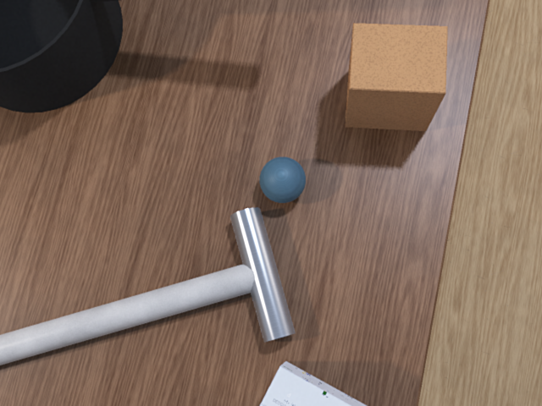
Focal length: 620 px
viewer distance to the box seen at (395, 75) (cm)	46.6
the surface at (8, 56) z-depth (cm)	59.4
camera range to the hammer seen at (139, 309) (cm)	51.3
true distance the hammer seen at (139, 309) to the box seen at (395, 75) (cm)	27.9
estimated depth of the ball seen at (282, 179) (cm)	51.0
